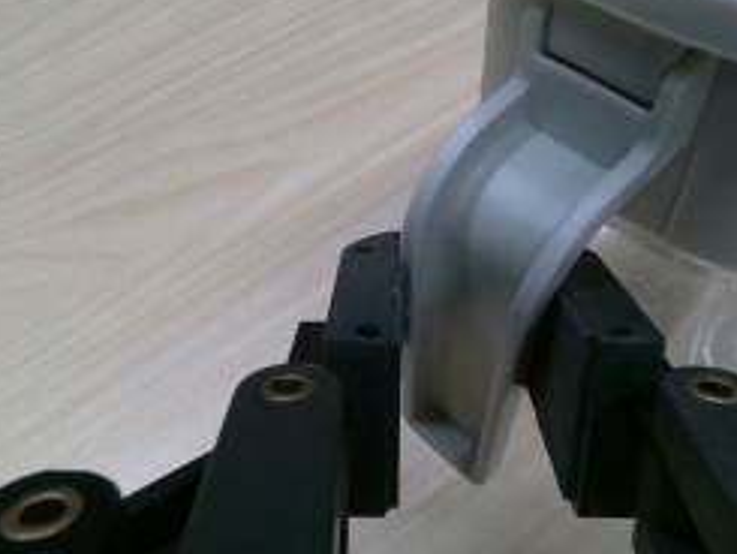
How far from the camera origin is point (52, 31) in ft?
0.872

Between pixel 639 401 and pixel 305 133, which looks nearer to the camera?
pixel 639 401

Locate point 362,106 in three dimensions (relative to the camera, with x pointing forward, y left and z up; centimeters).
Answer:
(22.4, 0.1, 5.8)

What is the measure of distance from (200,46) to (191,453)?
15.9 centimetres

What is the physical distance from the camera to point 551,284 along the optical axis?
83 mm

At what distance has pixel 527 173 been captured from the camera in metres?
0.086

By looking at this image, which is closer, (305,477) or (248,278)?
(305,477)

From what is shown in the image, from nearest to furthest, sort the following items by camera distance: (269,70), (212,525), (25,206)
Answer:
(212,525) → (25,206) → (269,70)

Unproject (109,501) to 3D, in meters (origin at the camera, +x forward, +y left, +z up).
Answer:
(0.063, 0.024, -0.021)

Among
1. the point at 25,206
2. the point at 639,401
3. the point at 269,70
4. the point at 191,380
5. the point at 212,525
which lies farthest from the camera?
the point at 269,70

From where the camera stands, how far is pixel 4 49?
0.861 ft

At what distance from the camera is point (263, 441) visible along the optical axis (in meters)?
0.067

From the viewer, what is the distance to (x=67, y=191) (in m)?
0.215

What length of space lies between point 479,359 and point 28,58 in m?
0.236

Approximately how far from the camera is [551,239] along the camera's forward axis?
0.082 metres

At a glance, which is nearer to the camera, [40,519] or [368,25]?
[40,519]

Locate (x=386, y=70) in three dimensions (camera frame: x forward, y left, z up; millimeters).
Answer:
(234, -7, 73)

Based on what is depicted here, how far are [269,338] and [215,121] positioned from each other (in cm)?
8.9

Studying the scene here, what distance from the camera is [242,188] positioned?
0.683ft

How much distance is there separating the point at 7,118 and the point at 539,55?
216 millimetres

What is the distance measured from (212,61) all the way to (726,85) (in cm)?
20.9

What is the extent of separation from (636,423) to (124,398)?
133mm

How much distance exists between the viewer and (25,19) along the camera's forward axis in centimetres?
27.3
